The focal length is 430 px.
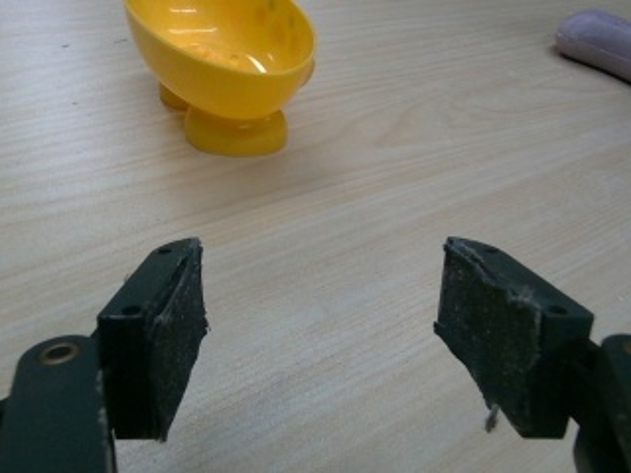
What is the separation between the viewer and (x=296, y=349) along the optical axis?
0.590 ft

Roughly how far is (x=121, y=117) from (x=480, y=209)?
9.40 inches

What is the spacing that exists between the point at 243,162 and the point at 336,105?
0.10m

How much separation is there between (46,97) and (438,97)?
11.56 inches

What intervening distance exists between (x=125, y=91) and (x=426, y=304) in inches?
10.11

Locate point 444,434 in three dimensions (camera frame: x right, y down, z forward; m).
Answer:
(0.049, 0.075, 0.164)

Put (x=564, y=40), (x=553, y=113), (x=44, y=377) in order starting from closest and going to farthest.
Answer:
(x=44, y=377), (x=553, y=113), (x=564, y=40)

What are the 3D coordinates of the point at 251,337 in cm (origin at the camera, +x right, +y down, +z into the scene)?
(-2.8, 4.3, 18.1)

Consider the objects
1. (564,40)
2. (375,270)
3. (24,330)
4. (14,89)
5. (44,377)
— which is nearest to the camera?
(44,377)

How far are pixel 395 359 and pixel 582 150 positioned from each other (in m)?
0.23

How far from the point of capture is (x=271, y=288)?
7.87 inches

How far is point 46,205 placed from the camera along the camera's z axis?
21.7 cm

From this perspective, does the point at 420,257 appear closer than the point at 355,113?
Yes

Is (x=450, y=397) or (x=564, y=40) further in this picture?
(x=564, y=40)

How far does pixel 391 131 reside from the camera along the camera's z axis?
306 millimetres

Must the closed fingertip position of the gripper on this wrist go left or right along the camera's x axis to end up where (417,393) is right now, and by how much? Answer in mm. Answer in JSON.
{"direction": "right", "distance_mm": 38}

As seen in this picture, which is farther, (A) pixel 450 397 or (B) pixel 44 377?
(A) pixel 450 397

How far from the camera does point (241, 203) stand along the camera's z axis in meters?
0.24

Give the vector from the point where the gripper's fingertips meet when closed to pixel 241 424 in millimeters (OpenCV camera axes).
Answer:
(-30, 62, 43)

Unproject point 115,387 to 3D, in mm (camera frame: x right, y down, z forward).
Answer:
(-34, 26, 71)

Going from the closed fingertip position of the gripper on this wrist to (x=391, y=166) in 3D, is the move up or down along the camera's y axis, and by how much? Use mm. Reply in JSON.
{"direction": "up", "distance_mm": 52}

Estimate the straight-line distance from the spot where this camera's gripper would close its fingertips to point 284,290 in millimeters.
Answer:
90

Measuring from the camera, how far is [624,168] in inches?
12.10

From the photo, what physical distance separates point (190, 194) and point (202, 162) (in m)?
0.03

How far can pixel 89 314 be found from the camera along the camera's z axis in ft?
0.58

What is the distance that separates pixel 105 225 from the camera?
213mm

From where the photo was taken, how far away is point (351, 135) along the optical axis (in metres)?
0.30
